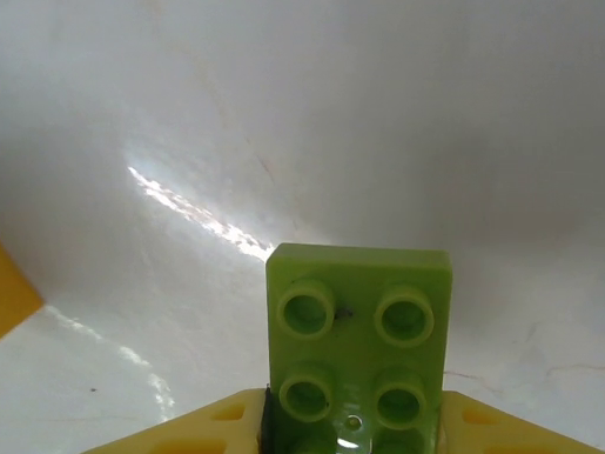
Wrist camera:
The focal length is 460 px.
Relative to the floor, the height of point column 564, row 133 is 0 millimetres.
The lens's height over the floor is 113 millimetres.
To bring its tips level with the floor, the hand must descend 43 millimetres.
